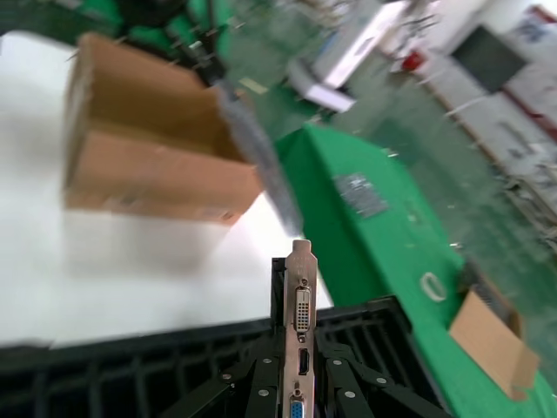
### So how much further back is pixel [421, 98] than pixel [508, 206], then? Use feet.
Around 3.7 ft.

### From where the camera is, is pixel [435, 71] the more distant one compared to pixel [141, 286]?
Yes.

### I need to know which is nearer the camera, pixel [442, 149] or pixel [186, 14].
Pixel [186, 14].

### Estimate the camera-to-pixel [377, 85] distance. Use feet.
Around 17.6 ft.

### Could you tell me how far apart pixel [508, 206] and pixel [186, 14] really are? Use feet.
Around 20.7 ft.

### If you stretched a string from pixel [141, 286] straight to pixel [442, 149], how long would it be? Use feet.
Around 18.4 ft.

